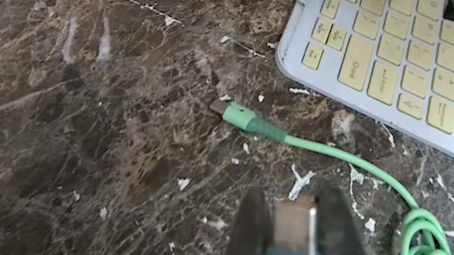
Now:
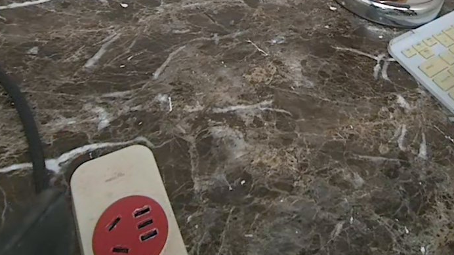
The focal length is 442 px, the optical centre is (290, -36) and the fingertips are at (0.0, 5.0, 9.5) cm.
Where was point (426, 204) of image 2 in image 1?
[109, 133]
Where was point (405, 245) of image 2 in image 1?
[75, 222]
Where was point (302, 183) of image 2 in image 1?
out of view
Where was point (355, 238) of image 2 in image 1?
out of view
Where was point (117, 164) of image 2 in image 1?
out of view
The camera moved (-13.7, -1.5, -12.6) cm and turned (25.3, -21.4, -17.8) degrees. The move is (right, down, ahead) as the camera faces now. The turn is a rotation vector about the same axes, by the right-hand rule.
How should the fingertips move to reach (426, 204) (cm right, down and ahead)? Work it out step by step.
In image 1: (109, 133)
Lens distortion: small
With the camera's turn undone = (109, 133) rotated by (-25.3, 21.4, 17.8) degrees = (177, 323)
Disparity in x = 177 - 426 = -249 px
Pixels from centre = 177 - 290 = -113 px
Depth = (focal length * move right - pixels from centre * move ahead) / disparity = (442 * (-13.7) - (-113) * (-12.6)) / (-249) = (-6055.4 - 1423.8) / (-249) = -7479.2 / (-249) = 30.0 cm
Right of the camera ~ 9.3 cm
Down from the camera ~ 15.3 cm
From the fingertips = (right, down, depth) - fingertips = (9.3, 15.3, 30.0) - (0.0, 5.0, 9.5) = (9.3, 10.3, 20.5) cm
Would closing now pinch that exact spot? no
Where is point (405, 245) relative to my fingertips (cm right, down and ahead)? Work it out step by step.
In image 1: (75, 222)
Lens distortion: small
With the camera's turn undone = (75, 222) rotated by (-25.3, 21.4, 17.8) degrees = (96, 424)
Disparity in x = 96 - 405 = -309 px
Pixels from centre = 96 - 290 = -194 px
Depth = (focal length * move right - pixels from centre * move ahead) / disparity = (442 * (-13.7) - (-194) * (-12.6)) / (-309) = (-6055.4 - 2444.4) / (-309) = -8499.8 / (-309) = 27.5 cm
Right of the camera ~ 7.2 cm
Down from the camera ~ 16.4 cm
From the fingertips = (right, down, depth) - fingertips = (7.2, 16.4, 27.5) - (0.0, 5.0, 9.5) = (7.2, 11.4, 18.0) cm
Would closing now pinch that exact spot? no
